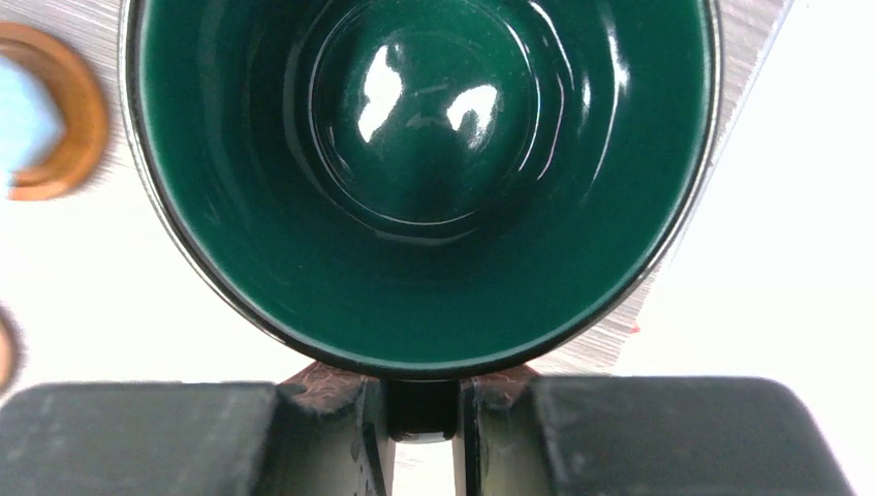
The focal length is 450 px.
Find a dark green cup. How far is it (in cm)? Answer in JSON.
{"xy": [424, 160], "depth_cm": 14.7}
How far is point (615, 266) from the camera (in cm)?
9.7
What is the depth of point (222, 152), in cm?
10.8
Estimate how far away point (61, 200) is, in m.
0.296
